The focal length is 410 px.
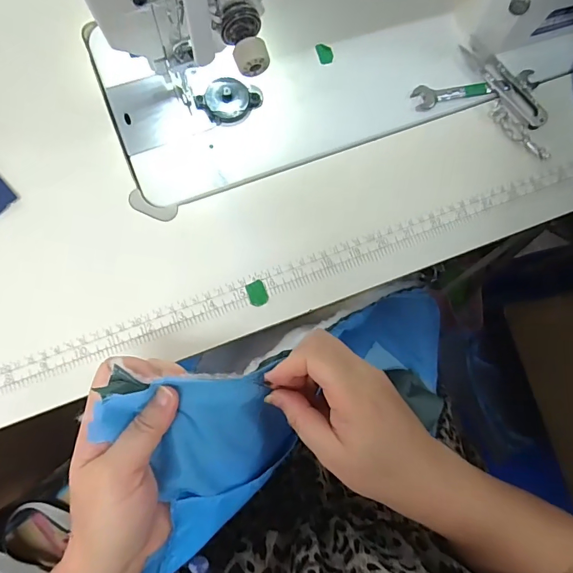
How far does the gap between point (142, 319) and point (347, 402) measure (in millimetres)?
179

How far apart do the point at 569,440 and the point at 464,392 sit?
21.7cm

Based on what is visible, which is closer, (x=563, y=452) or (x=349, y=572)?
(x=349, y=572)

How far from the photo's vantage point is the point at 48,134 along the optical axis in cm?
34.9

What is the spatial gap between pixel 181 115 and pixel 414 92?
21.1 cm

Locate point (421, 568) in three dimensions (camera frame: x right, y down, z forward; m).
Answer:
(0.090, 0.188, 0.274)

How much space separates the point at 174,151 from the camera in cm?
34.9

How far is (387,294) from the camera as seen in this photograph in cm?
38.9

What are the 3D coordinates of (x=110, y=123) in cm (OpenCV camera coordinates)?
(-15.0, -13.9, 35.1)

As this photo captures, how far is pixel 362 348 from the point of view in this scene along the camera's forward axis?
1.567ft

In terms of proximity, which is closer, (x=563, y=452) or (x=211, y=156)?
(x=211, y=156)

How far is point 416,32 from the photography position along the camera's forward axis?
383 mm

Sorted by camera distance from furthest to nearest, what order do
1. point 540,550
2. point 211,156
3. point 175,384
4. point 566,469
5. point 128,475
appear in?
point 566,469
point 211,156
point 540,550
point 175,384
point 128,475

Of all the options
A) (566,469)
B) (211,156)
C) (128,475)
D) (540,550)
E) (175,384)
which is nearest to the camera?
(128,475)

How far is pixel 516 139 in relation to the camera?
0.375 meters

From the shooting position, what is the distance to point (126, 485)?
0.700 ft

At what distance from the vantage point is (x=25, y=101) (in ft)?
1.157

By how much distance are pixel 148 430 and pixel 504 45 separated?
43.7cm

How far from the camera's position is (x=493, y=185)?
372mm

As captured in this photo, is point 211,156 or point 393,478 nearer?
point 393,478

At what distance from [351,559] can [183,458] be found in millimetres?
131

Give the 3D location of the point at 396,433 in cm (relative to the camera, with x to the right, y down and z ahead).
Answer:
(6.3, 8.5, 23.7)

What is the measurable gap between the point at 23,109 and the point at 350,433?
1.210ft
